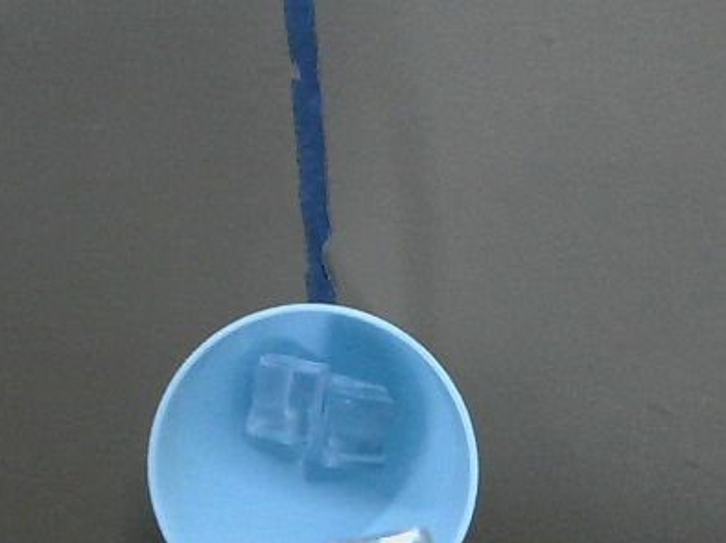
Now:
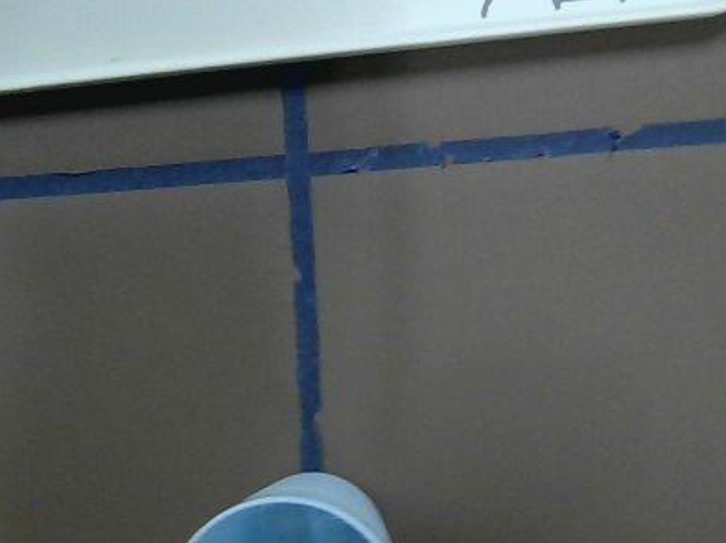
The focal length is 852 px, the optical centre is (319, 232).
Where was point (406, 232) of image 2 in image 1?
[430, 16]
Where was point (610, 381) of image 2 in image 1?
[678, 191]
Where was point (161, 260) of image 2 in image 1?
[123, 59]
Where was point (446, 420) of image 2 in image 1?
[482, 244]
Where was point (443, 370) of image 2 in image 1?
[477, 185]
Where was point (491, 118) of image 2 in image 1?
out of view
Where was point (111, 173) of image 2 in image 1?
out of view
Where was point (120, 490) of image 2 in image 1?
[85, 344]
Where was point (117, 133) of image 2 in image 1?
out of view
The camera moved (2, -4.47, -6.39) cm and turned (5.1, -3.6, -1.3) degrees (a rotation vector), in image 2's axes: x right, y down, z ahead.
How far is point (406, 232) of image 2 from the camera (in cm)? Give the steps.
Match in image 1: (430, 16)
Lens distortion: small
With the camera's turn undone = (430, 16) rotated by (-5.1, 3.6, 1.3) degrees = (486, 97)
Disparity in y = 97 - 232 = -135 px
Pixels from centre = 97 - 232 = -135 px
Depth = (focal length * move down - pixels from centre * move ahead) / disparity = (852 * (-4.47) - (-135) * (-6.39)) / (-135) = (-3808.44 - 862.65) / (-135) = -4671.09 / (-135) = 34.6 cm
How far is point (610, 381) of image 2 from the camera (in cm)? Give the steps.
Match in image 1: (678, 191)
Lens distortion: small
With the camera's turn undone = (678, 191) rotated by (-5.1, 3.6, 1.3) degrees = (743, 276)
Disparity in x = 743 - 610 = 133 px
Pixels from centre = 743 - 319 = 424 px
Depth = (focal length * move right - pixels from centre * move ahead) / disparity = (852 * 2 - 424 * (-6.39)) / 133 = (1704 - (-2709.36)) / 133 = 4413.36 / 133 = 33.2 cm
